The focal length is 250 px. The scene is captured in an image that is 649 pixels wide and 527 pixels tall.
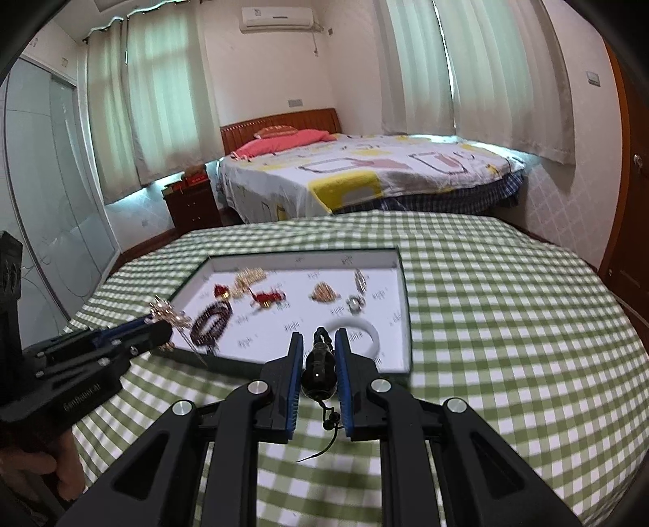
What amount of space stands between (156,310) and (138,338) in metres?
0.045

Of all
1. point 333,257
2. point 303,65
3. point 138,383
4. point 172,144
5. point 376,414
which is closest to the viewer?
point 376,414

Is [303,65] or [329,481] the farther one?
[303,65]

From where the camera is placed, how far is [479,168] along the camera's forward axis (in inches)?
35.91

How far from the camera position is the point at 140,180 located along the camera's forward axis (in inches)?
71.16

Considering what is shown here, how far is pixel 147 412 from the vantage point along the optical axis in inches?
8.06

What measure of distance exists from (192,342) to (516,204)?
180.0cm

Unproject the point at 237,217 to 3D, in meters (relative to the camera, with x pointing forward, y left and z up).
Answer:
(2.253, 0.759, 0.582)

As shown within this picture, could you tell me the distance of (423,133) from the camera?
5.105ft

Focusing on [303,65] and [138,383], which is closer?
[138,383]

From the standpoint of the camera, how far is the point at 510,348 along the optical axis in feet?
0.676

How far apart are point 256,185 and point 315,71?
92.37 inches

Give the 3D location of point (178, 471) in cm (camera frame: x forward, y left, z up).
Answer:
(4.2, 3.6, -5.0)

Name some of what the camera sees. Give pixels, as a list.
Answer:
- cord [320,371]

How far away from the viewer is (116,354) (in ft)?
0.343

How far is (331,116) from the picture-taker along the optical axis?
2.498m

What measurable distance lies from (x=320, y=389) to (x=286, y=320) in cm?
20.7

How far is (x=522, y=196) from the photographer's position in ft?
3.700
